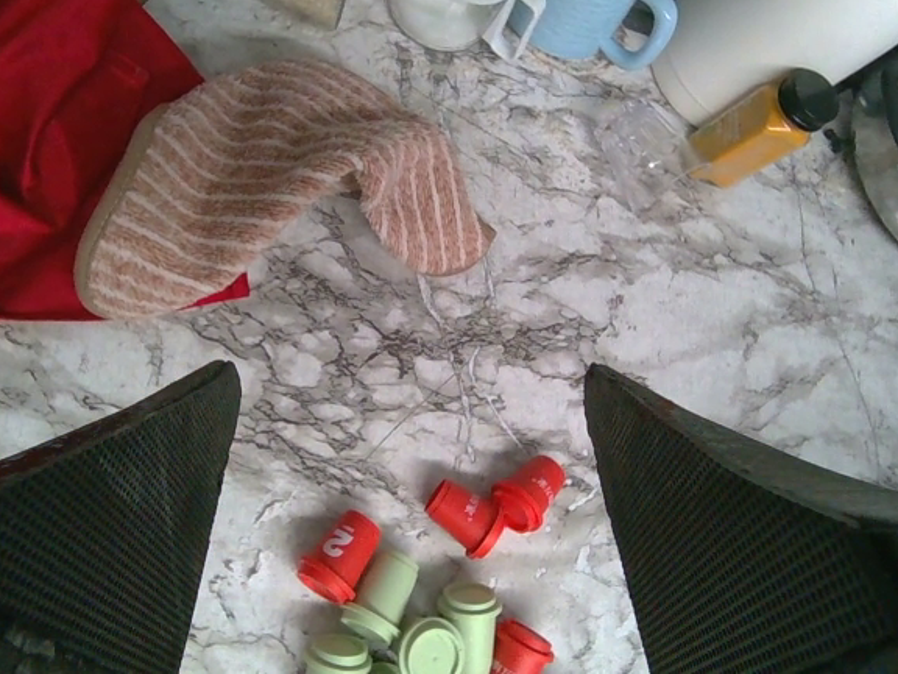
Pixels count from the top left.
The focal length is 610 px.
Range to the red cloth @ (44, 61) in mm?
About 312 millimeters from the camera.
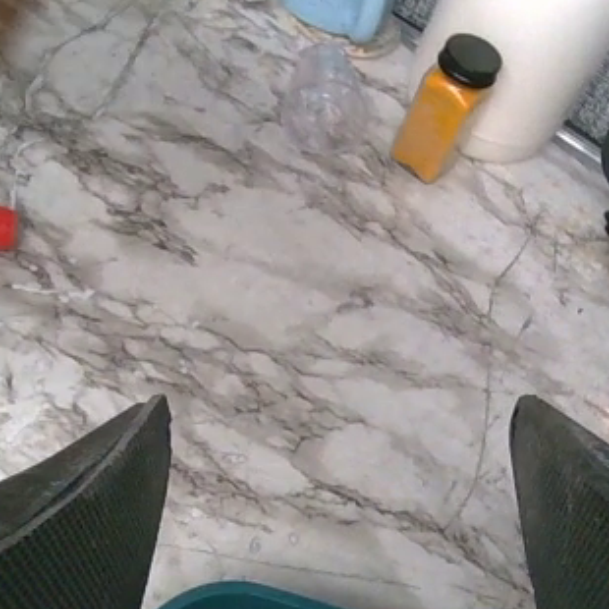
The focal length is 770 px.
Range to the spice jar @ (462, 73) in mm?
About 523 millimeters from the camera.
